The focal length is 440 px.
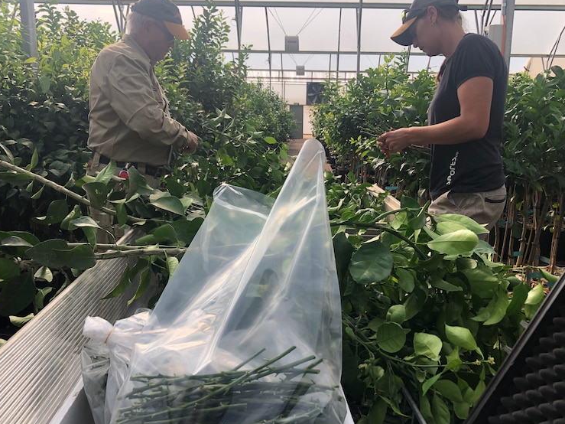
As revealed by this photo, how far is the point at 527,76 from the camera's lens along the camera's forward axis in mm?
4919

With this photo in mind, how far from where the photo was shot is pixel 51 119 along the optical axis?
2.80 metres

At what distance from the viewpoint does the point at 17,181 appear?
101cm

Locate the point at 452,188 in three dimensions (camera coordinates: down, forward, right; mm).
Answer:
(-105, 1974, 769)

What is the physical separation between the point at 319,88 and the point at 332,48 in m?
7.33

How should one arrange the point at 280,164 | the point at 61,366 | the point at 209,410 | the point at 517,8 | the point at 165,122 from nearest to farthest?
the point at 209,410, the point at 61,366, the point at 280,164, the point at 165,122, the point at 517,8

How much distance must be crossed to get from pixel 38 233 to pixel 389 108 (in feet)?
8.29

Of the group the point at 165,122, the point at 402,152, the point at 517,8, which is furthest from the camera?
the point at 517,8

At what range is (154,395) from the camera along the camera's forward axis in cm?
47

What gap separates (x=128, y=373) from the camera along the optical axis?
0.50 meters

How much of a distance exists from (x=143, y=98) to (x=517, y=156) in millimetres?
2262

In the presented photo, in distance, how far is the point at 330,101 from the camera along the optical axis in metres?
8.56

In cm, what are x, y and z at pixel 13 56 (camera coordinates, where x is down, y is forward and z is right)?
(-101, 283, -174)

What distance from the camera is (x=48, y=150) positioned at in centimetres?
285

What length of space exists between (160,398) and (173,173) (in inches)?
85.5

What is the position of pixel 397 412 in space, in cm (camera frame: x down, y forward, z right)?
(28, 61, 16)

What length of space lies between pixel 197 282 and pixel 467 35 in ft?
5.61

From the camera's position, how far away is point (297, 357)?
0.50 m

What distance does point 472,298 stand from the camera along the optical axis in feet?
2.49

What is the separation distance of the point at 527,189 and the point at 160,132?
7.81 ft

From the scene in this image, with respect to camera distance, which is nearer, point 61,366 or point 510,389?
point 510,389

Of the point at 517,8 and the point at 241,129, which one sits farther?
the point at 517,8

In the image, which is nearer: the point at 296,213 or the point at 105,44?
the point at 296,213
